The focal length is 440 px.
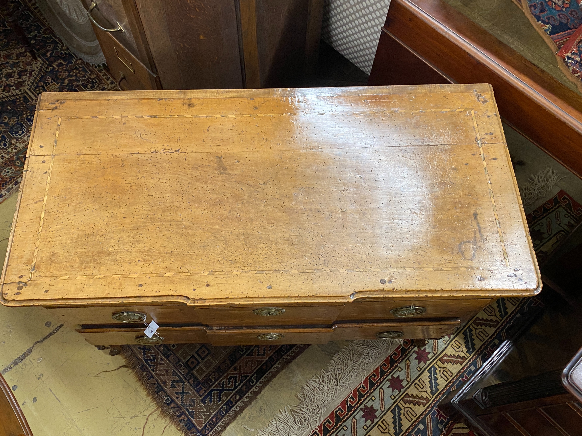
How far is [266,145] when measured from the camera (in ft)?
4.07

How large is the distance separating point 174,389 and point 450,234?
1.18m

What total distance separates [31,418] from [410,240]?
5.02 feet

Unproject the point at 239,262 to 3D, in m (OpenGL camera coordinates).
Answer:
(-0.13, -0.11, -1.10)

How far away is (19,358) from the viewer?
1.69 metres

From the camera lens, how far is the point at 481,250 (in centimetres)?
114

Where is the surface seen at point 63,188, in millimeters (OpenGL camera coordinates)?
(-613, 78, -1158)

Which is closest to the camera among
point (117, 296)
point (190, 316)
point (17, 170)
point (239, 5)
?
point (117, 296)

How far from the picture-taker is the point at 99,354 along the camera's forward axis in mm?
1718

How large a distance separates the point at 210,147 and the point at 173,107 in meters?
0.17

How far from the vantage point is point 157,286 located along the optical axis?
3.49 feet

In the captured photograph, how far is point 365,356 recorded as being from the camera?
1755 mm

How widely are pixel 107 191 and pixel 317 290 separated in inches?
24.3

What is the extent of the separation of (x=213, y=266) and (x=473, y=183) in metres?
0.73

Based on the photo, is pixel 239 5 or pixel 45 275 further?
pixel 239 5

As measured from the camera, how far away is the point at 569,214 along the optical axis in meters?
1.98

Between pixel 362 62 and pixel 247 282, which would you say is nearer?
pixel 247 282

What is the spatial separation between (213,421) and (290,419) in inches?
11.4

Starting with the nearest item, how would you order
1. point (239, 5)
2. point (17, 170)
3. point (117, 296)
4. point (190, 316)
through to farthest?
point (117, 296) → point (190, 316) → point (239, 5) → point (17, 170)

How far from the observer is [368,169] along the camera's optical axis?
1.23m

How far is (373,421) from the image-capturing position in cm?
166

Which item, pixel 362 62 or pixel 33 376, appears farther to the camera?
pixel 362 62

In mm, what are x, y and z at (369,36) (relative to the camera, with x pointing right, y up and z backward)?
(354, 826, -2015)
